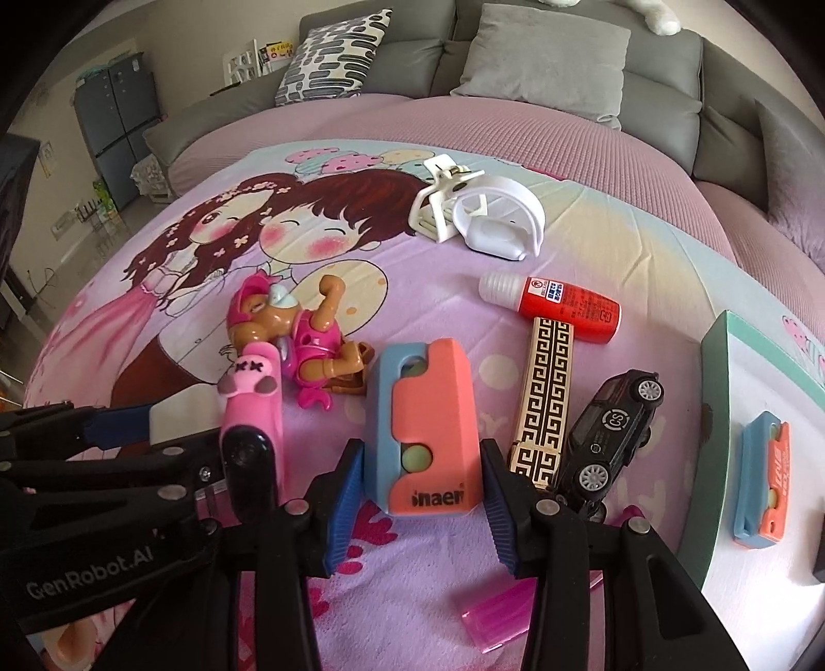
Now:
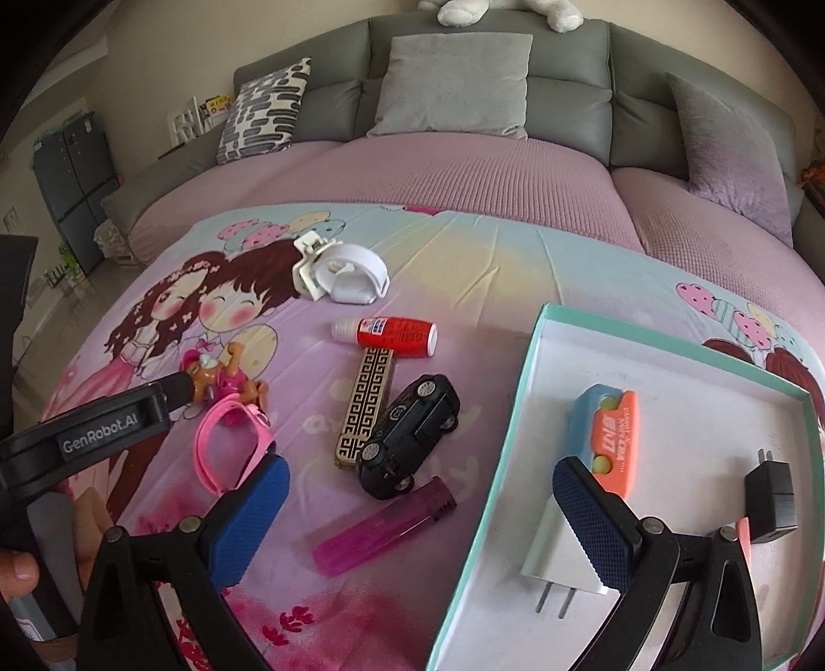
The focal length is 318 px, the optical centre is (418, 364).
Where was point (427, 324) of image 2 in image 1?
[613, 303]
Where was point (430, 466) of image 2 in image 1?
[617, 490]
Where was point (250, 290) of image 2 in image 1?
[339, 217]
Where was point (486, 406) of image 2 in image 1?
[670, 419]
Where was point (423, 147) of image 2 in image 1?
[520, 114]
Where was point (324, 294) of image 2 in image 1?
[453, 237]
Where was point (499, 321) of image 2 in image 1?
[666, 317]
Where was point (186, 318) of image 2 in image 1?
[239, 242]
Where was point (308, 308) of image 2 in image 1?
[429, 250]
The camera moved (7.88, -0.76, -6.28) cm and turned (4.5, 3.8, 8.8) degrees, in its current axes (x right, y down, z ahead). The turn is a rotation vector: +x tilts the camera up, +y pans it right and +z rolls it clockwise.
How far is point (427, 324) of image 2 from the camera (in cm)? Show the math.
Same point in image 1: (613, 303)
Lens distortion: too large to triangulate
Depth by eye ~ 20.9 cm
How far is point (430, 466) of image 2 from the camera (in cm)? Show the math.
Same point in image 1: (617, 490)
Lens distortion: too large to triangulate
Depth by eye ~ 17.1 cm
